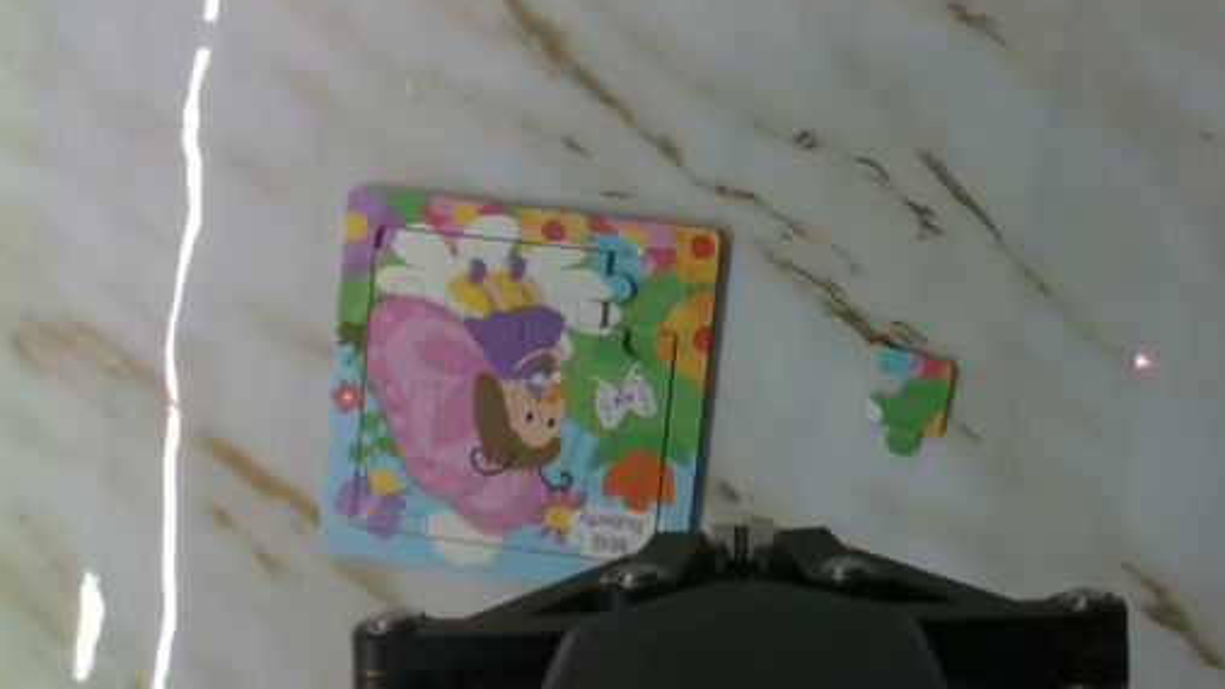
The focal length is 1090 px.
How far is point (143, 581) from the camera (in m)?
0.46
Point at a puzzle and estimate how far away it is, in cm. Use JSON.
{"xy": [530, 313], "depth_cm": 42.7}
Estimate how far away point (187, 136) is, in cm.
43.7
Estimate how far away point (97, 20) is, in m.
0.44
